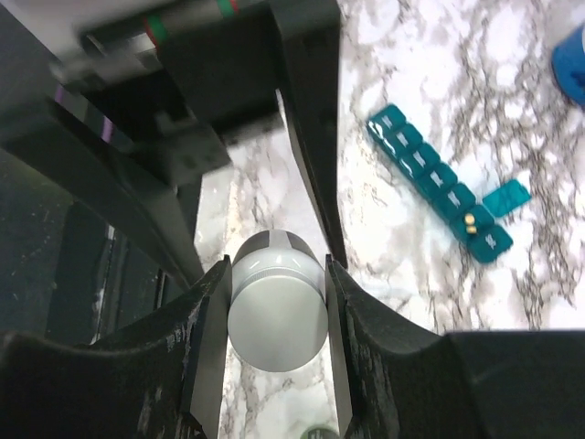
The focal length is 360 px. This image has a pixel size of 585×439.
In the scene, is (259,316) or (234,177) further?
(234,177)

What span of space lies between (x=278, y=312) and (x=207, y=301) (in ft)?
0.139

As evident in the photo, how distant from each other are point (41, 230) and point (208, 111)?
1.285 ft

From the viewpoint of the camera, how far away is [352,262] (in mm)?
400

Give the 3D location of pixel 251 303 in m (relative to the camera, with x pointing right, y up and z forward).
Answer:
(-0.016, -0.030, 0.134)

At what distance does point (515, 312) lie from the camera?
0.380 m

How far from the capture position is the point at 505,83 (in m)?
0.422

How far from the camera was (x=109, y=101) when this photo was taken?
14.2cm

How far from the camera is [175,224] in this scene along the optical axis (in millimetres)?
177

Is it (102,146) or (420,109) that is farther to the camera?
(420,109)

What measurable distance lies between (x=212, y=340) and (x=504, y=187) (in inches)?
14.18

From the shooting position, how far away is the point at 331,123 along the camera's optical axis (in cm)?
14.3

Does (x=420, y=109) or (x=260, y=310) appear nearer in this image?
(x=260, y=310)

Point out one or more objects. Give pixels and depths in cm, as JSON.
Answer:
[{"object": "white cap", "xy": [277, 306], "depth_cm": 13.5}, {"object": "teal pill organiser", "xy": [439, 178], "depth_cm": 38.6}]

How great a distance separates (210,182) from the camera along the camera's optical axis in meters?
0.427

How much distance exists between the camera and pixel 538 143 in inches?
16.06

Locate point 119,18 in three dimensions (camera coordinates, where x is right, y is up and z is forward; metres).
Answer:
(-0.056, 0.065, 0.114)

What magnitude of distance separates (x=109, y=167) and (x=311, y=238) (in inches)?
11.55
